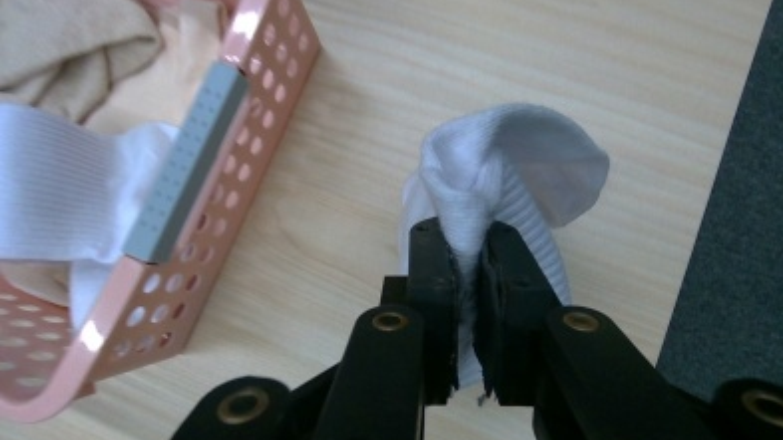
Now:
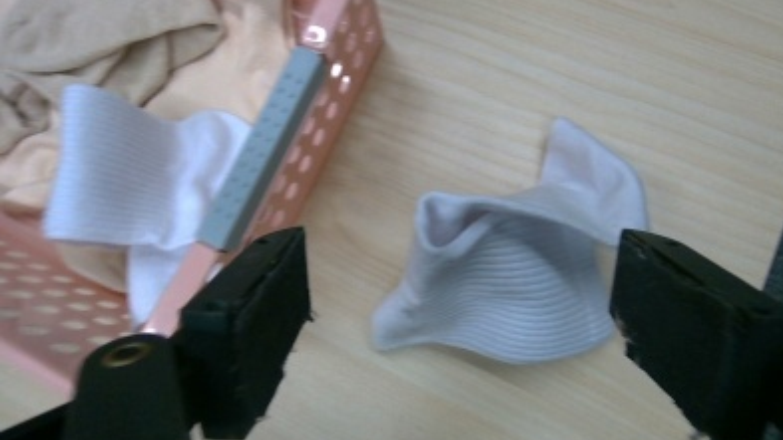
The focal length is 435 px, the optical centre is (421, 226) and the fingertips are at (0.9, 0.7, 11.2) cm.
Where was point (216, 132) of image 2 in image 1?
[156, 144]
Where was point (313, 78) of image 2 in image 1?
[232, 92]
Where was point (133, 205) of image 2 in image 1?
[70, 221]
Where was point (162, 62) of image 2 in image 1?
[100, 76]
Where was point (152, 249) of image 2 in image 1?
[94, 263]
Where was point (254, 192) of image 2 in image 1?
[178, 205]
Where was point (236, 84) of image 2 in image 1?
[176, 95]
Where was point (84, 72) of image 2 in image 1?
[20, 90]
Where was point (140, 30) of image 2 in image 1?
[74, 46]
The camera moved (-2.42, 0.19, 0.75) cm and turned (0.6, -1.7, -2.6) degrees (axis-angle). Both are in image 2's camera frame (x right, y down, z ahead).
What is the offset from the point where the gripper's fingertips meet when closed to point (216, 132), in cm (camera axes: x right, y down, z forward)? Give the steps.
In image 1: (156, 144)
Lens distortion: small
Without the rotation = (156, 144) rotated by (-0.6, 1.7, 2.6) degrees = (178, 139)
Parallax in x = 178 - 216 = -38 px
Pixels from centre = 178 - 421 = -243 px
Depth = (focal length * move right - pixels from centre * move ahead) / parallax = (435 * (-2.42) - (-243) * 0.75) / (-38) = (-1052.7 - (-182.25)) / (-38) = -870.45 / (-38) = 22.9 cm
Right of the camera: about -10.9 cm
Down from the camera: about -5.0 cm
From the fingertips = (right, down, depth) - fingertips = (-10.9, -5.0, 22.9) - (0.9, 0.7, 11.2) = (-11.8, -5.7, 11.7) cm
Would the fingertips close on that exact spot? no
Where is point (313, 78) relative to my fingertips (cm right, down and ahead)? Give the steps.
In image 1: (232, 92)
Lens distortion: small
Without the rotation = (232, 92) rotated by (-0.6, 1.7, 2.6) degrees = (254, 91)
Parallax in x = 254 - 313 = -59 px
Pixels from centre = 254 - 421 = -167 px
Depth = (focal length * move right - pixels from centre * move ahead) / parallax = (435 * (-2.42) - (-167) * 0.75) / (-59) = (-1052.7 - (-125.25)) / (-59) = -927.45 / (-59) = 15.7 cm
Right of the camera = (x - centre x) * depth / focal length = (313 - 421) * 15.7 / 435 = -3.9 cm
Down from the camera = (y - centre y) * depth / focal length = (78 - 226) * 15.7 / 435 = -5.3 cm
From the fingertips = (right, down, depth) - fingertips = (-3.9, -5.3, 15.7) - (0.9, 0.7, 11.2) = (-4.8, -6.0, 4.5) cm
Would the fingertips close on that exact spot? no
